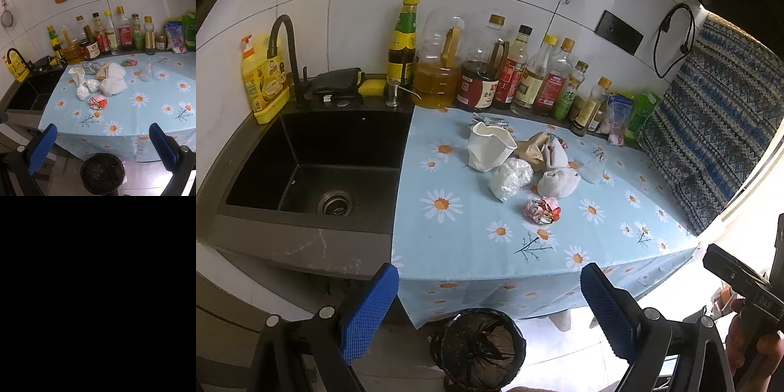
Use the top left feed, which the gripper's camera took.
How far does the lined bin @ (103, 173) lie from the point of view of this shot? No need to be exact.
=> 25 in
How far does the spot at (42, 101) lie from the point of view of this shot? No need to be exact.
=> 32 in
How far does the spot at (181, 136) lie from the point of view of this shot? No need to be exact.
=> 11 in
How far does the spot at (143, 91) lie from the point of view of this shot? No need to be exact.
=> 15 in
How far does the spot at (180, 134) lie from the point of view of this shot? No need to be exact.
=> 11 in
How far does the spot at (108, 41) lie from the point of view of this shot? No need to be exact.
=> 21 in
